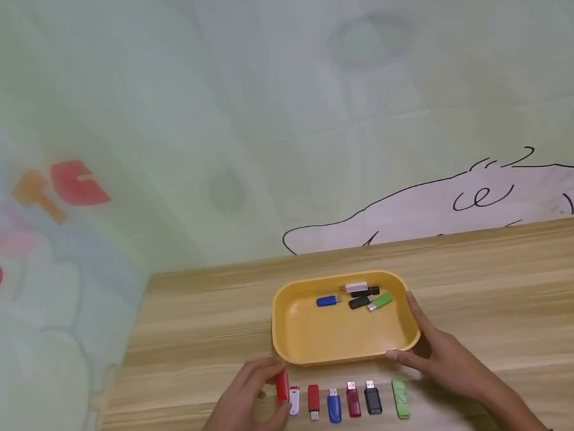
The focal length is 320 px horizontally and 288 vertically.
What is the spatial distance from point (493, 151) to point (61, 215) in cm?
71.9

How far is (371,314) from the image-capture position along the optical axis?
0.59 metres

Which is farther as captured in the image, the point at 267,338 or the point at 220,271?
the point at 220,271

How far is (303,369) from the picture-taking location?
1.765 ft

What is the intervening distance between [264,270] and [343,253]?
176 millimetres

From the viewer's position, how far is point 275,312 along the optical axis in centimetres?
56.4

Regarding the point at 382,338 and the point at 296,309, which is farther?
the point at 296,309

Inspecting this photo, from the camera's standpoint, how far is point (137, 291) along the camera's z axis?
0.67m

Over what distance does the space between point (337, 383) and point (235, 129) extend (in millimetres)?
477

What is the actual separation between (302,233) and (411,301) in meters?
0.26

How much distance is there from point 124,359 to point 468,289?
2.144ft

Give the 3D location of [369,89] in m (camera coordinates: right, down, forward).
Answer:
(0.115, -0.194, 0.439)

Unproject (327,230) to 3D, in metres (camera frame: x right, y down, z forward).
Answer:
(0.086, 0.036, 0.661)

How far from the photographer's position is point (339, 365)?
1.750ft

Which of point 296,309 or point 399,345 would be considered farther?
point 296,309

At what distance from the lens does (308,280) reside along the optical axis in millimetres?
619

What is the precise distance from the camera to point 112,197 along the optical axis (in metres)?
0.56

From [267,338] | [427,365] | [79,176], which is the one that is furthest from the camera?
[267,338]

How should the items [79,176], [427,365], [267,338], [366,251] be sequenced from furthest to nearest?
1. [366,251]
2. [267,338]
3. [79,176]
4. [427,365]

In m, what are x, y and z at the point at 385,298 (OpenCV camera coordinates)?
(0.189, 0.176, 0.601)

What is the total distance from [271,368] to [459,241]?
0.48m

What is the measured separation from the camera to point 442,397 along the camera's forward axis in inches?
18.61

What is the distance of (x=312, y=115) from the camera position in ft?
1.52
